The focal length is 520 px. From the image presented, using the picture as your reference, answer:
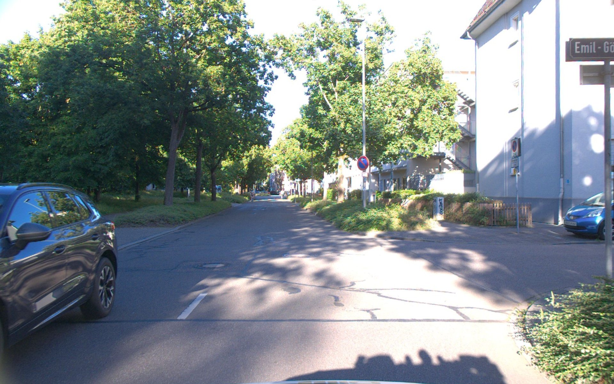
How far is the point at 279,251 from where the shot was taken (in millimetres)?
12504

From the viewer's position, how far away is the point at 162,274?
9.38 m

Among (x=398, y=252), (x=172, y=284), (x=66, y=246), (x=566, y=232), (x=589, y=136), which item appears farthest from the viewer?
(x=589, y=136)

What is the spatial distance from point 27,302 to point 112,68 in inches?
1071

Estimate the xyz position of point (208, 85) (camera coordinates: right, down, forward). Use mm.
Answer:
(-4909, -4663, 24404)

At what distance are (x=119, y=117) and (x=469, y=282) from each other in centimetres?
2744

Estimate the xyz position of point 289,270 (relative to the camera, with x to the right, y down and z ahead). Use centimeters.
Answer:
(-41, 144, 955)

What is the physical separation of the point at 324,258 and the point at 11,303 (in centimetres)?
747

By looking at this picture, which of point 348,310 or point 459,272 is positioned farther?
point 459,272

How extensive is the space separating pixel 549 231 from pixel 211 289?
42.6 ft

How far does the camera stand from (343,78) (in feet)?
111

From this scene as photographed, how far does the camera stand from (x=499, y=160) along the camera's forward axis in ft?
88.8

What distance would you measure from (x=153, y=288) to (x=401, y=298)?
12.5 feet

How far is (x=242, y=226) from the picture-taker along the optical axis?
20978mm

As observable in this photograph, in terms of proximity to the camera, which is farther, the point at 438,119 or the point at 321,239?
the point at 438,119

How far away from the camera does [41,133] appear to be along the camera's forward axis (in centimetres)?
3277

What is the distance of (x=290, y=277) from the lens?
9.02 meters

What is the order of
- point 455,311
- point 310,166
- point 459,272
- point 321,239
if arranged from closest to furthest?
point 455,311 < point 459,272 < point 321,239 < point 310,166

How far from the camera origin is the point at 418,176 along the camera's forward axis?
143 feet

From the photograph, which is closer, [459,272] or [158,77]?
[459,272]

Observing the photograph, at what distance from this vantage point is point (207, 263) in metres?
10.6

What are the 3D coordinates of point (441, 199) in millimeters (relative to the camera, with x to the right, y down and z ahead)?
(6274, 504, 25084)

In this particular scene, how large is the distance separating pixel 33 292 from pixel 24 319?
240mm
